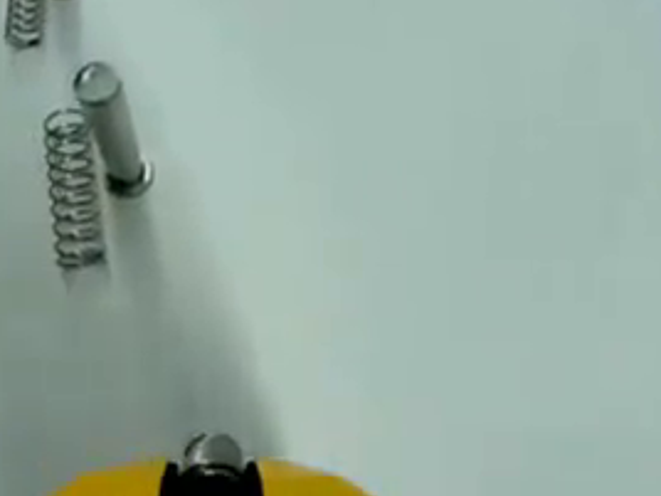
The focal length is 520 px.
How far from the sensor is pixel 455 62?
8.15 inches

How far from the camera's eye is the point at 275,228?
169mm

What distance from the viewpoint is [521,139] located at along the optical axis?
0.20 metres

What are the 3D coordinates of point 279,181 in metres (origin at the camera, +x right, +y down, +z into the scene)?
(-0.017, -0.022, 0.174)

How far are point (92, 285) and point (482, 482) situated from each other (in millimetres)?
146

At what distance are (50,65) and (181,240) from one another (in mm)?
88

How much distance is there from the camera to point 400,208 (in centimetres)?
18.1

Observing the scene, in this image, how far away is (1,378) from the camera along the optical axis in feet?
0.44

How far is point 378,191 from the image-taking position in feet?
0.59

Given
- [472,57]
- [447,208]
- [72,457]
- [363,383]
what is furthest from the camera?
[472,57]

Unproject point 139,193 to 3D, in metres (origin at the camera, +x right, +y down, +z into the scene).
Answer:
(-0.062, -0.018, 0.160)

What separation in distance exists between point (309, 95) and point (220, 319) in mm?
88

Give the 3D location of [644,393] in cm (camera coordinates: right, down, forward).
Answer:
(13.8, 6.2, 18.7)

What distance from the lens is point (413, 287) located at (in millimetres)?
174

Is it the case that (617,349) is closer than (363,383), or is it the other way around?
(363,383)

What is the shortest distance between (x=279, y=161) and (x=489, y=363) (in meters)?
0.10

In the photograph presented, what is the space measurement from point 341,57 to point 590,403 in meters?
0.17

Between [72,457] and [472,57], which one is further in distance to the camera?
[472,57]

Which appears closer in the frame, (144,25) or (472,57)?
(144,25)

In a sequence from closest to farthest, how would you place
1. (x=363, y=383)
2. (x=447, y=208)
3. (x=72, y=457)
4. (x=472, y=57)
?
(x=72, y=457) < (x=363, y=383) < (x=447, y=208) < (x=472, y=57)

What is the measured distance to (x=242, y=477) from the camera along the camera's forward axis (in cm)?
11.4

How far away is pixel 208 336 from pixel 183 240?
0.03 meters

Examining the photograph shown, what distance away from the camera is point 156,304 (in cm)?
15.3
